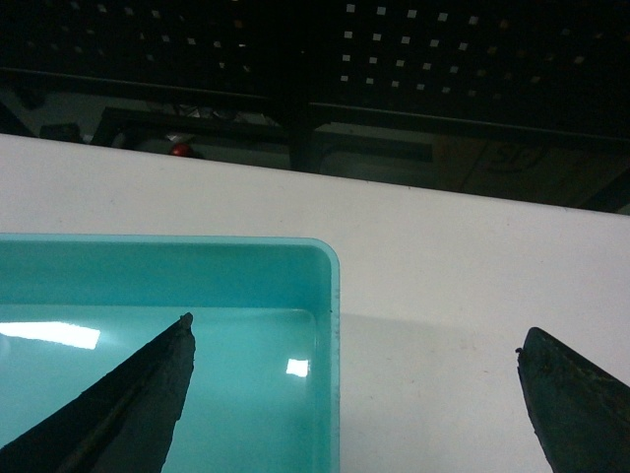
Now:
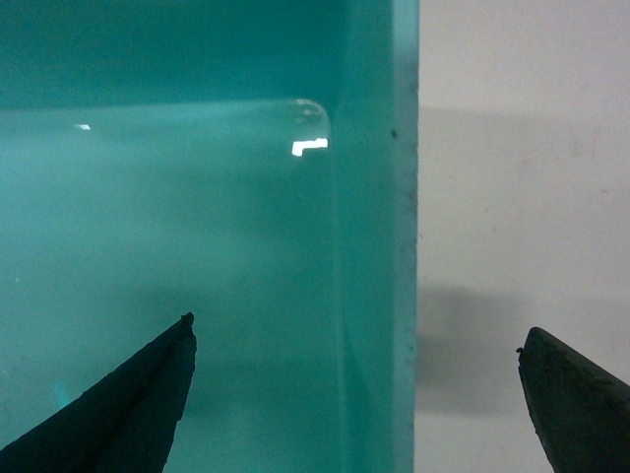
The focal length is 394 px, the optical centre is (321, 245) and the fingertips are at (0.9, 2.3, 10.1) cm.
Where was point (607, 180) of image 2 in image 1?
[485, 365]
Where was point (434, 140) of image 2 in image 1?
[377, 336]
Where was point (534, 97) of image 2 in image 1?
[433, 314]
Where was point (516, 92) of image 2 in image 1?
[423, 311]
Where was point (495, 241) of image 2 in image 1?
[420, 403]
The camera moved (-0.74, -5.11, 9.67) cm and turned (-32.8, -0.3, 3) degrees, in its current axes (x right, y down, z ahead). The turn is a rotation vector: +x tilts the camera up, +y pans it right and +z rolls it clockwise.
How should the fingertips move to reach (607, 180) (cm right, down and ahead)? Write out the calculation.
Same point in image 1: (485, 365)
Lens distortion: small
With the camera's turn undone = (485, 365) rotated by (32.8, 0.3, -3) degrees = (488, 124)
Parallax in x = 488 - 607 = -119 px
Pixels from centre = 488 - 321 = 167 px
Depth = (focal length * move right - pixels from centre * move ahead) / parallax = (394 * (-0.74) - 167 * 9.67) / (-119) = (-291.56 - 1614.89) / (-119) = -1906.45 / (-119) = 16.0 cm
Right of the camera = (x - centre x) * depth / focal length = (607 - 321) * 16.0 / 394 = 11.6 cm
Down from the camera = (y - centre y) * depth / focal length = (180 - 245) * 16.0 / 394 = -2.6 cm
From the fingertips = (right, down, depth) - fingertips = (11.6, -2.6, 16.0) - (0.9, 2.3, 10.1) = (10.7, -4.9, 5.9) cm
Would closing now pinch that exact spot? no
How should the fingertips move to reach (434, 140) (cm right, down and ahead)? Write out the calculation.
Same point in image 1: (377, 336)
Lens distortion: small
With the camera's turn undone = (377, 336) rotated by (32.8, 0.3, -3) degrees = (380, 100)
Parallax in x = 380 - 434 = -54 px
Pixels from centre = 380 - 321 = 59 px
Depth = (focal length * move right - pixels from centre * move ahead) / parallax = (394 * (-0.74) - 59 * 9.67) / (-54) = (-291.56 - 570.53) / (-54) = -862.09 / (-54) = 16.0 cm
Right of the camera = (x - centre x) * depth / focal length = (434 - 321) * 16.0 / 394 = 4.6 cm
Down from the camera = (y - centre y) * depth / focal length = (140 - 245) * 16.0 / 394 = -4.3 cm
From the fingertips = (right, down, depth) - fingertips = (4.6, -4.3, 16.0) - (0.9, 2.3, 10.1) = (3.7, -6.6, 5.9) cm
Would closing now pinch that exact spot? no
